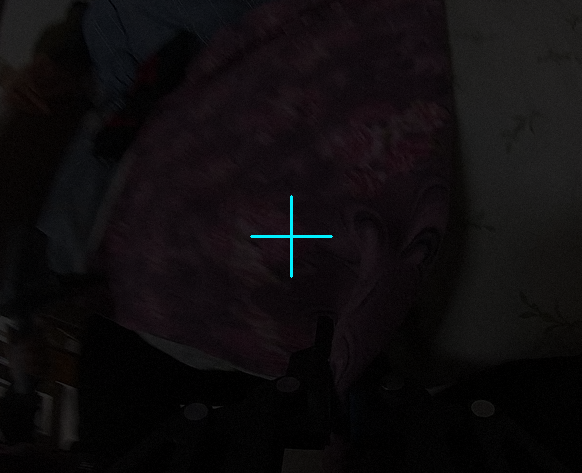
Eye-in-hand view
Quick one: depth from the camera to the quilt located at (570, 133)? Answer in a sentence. I'd estimate 7.9 centimeters.
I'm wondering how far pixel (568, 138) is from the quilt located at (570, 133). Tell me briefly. Around 0.3 centimeters, point to point.
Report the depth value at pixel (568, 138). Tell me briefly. 7.9 centimeters, roughly.
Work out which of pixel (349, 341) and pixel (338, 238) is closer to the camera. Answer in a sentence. Pixel (349, 341) is closer to the camera.
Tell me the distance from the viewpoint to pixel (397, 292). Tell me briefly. Depth: 8.9 centimeters.
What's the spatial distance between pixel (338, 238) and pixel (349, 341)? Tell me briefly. Best guess: 5.8 centimeters.
